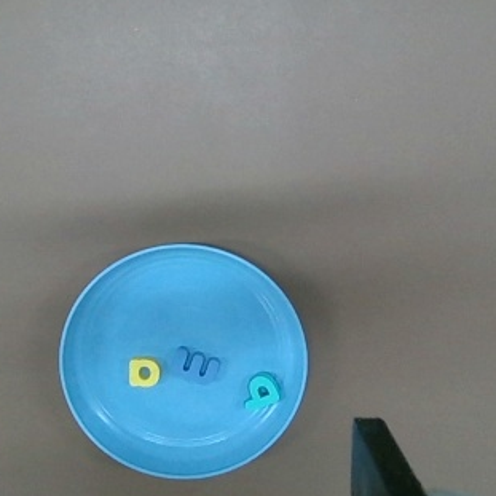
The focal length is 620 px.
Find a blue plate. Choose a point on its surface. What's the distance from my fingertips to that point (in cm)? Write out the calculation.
Where the fingertips would meet: at (171, 432), depth ≈ 16.4 cm
Blue plate: at (185, 354), depth ≈ 51.1 cm
Ahead = object depth − fingertip depth = 51.1 − 16.4 = 34.7 cm
Right of the fingertips ≈ -1.0 cm
Down from the fingertips ≈ 6.7 cm
Straight-line distance = √(ahead² + right² + down²) = √(34.7² + (-1.0)² + 6.7²) = 35.4 cm
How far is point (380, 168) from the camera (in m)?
0.500
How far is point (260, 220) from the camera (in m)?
0.506
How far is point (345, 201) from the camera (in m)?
0.503
